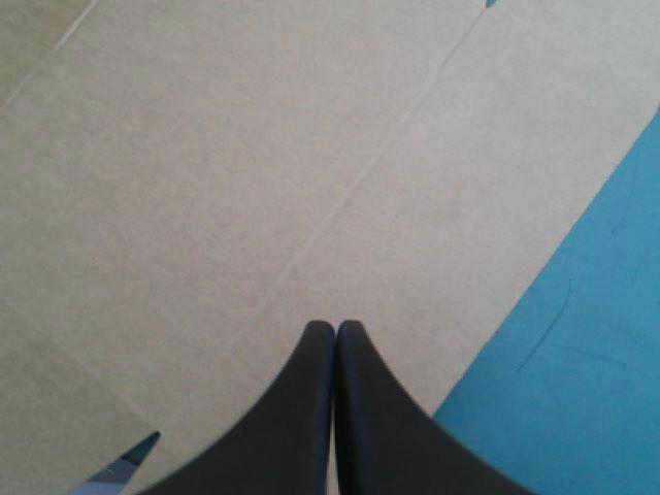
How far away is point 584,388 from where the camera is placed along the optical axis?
9.46 inches

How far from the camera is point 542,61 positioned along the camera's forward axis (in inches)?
10.43

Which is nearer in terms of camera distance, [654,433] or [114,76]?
[654,433]

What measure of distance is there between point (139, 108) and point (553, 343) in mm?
246

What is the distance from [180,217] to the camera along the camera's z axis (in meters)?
0.271

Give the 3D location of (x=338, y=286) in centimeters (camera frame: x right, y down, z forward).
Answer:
(0.5, 3.2, 25.7)

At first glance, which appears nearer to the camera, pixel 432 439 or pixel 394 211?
pixel 432 439

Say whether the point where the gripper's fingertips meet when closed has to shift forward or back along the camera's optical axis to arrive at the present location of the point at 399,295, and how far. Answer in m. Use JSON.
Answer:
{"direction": "forward", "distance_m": 0.131}

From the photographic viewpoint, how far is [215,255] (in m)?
0.266

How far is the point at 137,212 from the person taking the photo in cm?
27.3

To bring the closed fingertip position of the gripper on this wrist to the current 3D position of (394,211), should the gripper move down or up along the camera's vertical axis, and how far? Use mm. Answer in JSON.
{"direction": "up", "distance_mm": 38}

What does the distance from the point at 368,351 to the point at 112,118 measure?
0.236 m

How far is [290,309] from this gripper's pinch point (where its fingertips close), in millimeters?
137

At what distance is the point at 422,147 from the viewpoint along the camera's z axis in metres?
0.264

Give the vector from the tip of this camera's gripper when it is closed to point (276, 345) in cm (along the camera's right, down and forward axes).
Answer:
(-2.7, 2.9, 13.3)

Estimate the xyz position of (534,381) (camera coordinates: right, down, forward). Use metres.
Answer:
(0.097, 0.074, 0.243)

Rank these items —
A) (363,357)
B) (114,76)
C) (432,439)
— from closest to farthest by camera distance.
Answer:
(432,439), (363,357), (114,76)

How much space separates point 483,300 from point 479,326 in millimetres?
13

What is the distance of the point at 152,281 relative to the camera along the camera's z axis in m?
0.267

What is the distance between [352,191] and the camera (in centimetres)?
26.4

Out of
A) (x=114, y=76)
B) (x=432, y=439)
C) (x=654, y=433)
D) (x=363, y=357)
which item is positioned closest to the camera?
(x=432, y=439)

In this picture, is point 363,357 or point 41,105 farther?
point 41,105

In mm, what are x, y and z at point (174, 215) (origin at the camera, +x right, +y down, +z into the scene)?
(-82, -5, 271)

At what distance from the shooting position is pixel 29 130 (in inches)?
11.29

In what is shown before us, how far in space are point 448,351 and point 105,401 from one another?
0.568 ft

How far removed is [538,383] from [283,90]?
19.6cm

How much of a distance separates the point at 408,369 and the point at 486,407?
39 millimetres
